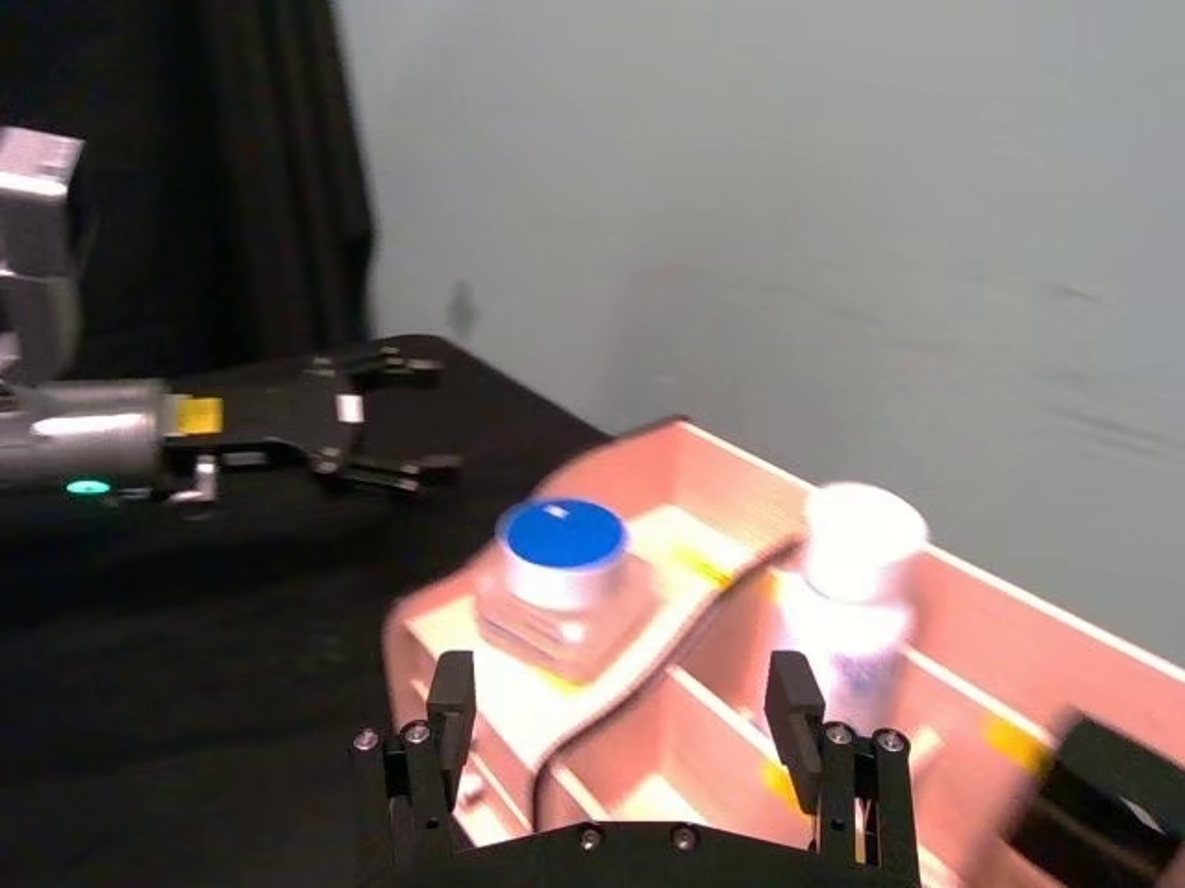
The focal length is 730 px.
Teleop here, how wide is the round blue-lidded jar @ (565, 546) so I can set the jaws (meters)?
My estimate is 0.048 m.
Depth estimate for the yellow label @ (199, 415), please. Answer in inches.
14.9 in, roughly.
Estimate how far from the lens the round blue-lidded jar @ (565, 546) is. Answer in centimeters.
Maybe 29.7 cm.
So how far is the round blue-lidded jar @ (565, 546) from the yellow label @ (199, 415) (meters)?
0.217 m or so.
